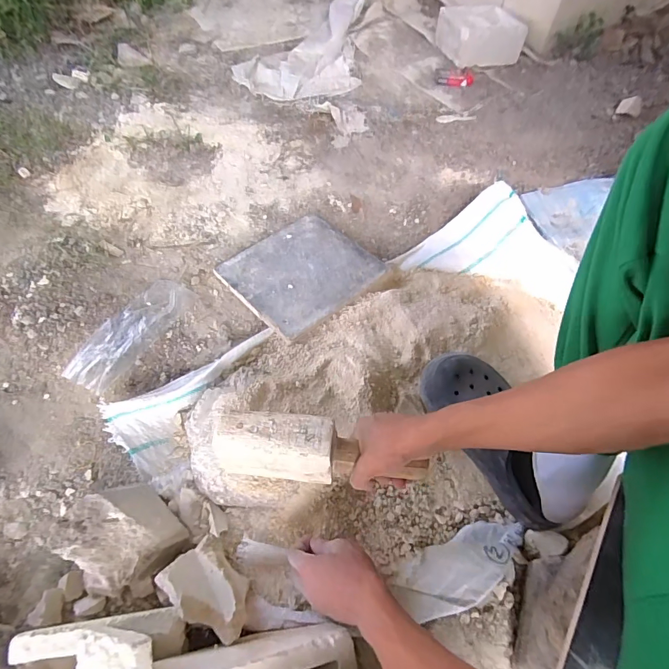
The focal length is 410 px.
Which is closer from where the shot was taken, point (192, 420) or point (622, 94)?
point (192, 420)

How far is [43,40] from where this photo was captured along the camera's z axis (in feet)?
3.63

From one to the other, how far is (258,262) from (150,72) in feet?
2.43

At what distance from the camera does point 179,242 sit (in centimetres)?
82.9

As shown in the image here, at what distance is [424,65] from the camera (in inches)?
48.34

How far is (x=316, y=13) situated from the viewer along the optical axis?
53.52 inches

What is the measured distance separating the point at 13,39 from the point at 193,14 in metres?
0.49

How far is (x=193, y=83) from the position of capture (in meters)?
1.10

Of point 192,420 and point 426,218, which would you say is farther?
point 426,218

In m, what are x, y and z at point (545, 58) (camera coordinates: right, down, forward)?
(0.653, -0.856, 1.273)

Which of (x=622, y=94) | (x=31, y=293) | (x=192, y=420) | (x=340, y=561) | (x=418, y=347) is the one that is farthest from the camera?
(x=622, y=94)

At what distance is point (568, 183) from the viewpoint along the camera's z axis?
0.94 m

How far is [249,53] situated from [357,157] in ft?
1.79

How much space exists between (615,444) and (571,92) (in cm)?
118.4

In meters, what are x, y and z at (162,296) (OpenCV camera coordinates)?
(-0.316, -0.070, 0.755)

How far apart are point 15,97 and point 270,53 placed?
667 millimetres

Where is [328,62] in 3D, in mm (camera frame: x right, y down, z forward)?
(-16, -737, 1112)

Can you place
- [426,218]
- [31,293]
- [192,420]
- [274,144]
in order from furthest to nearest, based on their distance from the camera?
[274,144], [426,218], [31,293], [192,420]

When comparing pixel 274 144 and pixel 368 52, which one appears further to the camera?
pixel 368 52

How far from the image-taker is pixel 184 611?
444 millimetres

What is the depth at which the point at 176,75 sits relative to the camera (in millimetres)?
1114

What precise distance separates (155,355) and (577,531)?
693 mm

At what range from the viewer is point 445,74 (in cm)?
120.7
